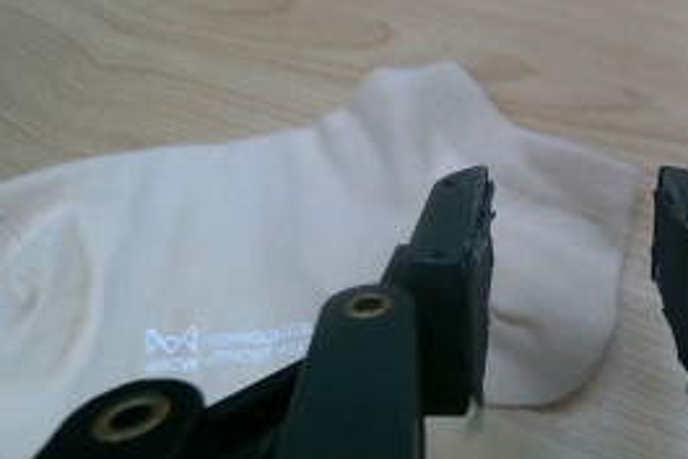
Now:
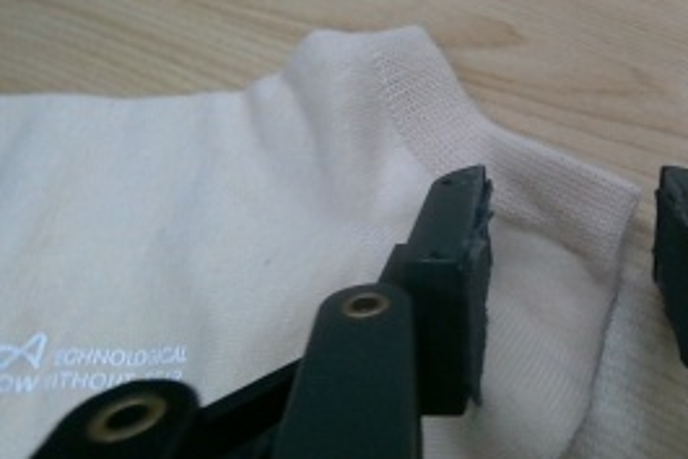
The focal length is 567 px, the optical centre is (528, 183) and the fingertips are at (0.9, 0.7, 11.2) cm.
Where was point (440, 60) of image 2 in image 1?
[471, 84]
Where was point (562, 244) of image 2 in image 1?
[580, 216]
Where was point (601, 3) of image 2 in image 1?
[594, 36]
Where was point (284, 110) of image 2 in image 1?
[352, 133]
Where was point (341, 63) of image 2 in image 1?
[398, 90]
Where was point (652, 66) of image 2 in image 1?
[640, 84]
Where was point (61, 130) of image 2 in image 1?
[176, 174]
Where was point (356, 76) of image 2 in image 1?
[410, 99]
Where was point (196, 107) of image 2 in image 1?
[277, 144]
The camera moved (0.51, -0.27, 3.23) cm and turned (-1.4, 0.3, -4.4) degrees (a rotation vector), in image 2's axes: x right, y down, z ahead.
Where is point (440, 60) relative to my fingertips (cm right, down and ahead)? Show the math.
In image 1: (471, 84)
Lens distortion: small
Corrected for the turn = (471, 84) rotated by (1.4, -0.3, 4.4) degrees = (476, 65)
Shift in x = 476 - 440 = 36 px
Pixels from centre = 476 - 528 = -52 px
Depth = (focal length × move right - pixels from centre × move ahead) / shift = (567 × 0.51 - (-52) × 3.23) / 36 = (289.17 - (-167.96)) / 36 = 457.13 / 36 = 12.7 cm
Right of the camera = (x - centre x) × depth / focal length = (440 - 528) × 12.7 / 567 = -2.0 cm
Down from the camera = (y - centre y) × depth / focal length = (60 - 183) × 12.7 / 567 = -2.8 cm
Offset = (right, down, depth) - fingertips = (-2.0, -2.8, 12.7) - (0.9, 0.7, 11.2) = (-2.9, -3.5, 1.5) cm
Between the fingers? no
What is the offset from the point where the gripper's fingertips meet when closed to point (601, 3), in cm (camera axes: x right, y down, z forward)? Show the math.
In image 1: (594, 36)
Lens distortion: small
Corrected for the turn = (594, 36) rotated by (1.4, -0.3, 4.4) degrees = (603, 27)
Shift in y = 27 - 3 = 24 px
Pixels from centre = 27 - 183 = -156 px
Depth = (focal length × move down - pixels from centre × move ahead) / shift = (567 × (-0.27) - (-156) × 3.23) / 24 = (-153.09 - (-503.88)) / 24 = 350.79 / 24 = 14.6 cm
Right of the camera = (x - centre x) × depth / focal length = (601 - 528) × 14.6 / 567 = 1.9 cm
Down from the camera = (y - centre y) × depth / focal length = (3 - 183) × 14.6 / 567 = -4.6 cm
Offset = (right, down, depth) - fingertips = (1.9, -4.6, 14.6) - (0.9, 0.7, 11.2) = (1.0, -5.3, 3.4) cm
Between the fingers? no
